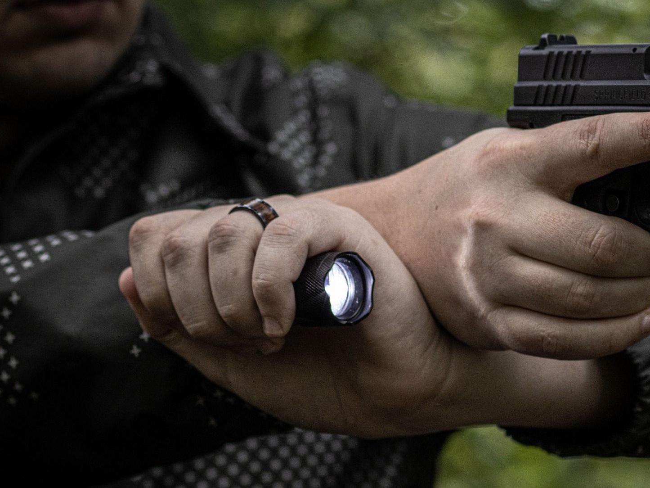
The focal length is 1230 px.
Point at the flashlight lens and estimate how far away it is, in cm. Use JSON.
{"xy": [342, 289], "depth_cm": 59.8}
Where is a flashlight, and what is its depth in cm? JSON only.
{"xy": [333, 290], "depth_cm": 59.4}
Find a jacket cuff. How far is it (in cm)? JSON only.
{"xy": [633, 425], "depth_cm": 69.3}
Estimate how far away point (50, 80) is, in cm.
85.0
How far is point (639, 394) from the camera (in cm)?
68.8
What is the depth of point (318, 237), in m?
0.594
